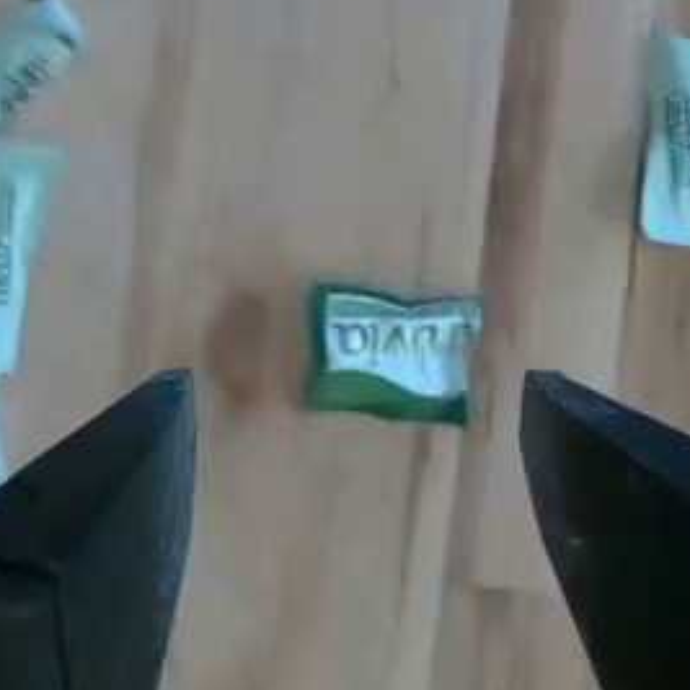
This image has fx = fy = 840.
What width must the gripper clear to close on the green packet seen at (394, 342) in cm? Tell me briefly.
Looks like 4 cm.

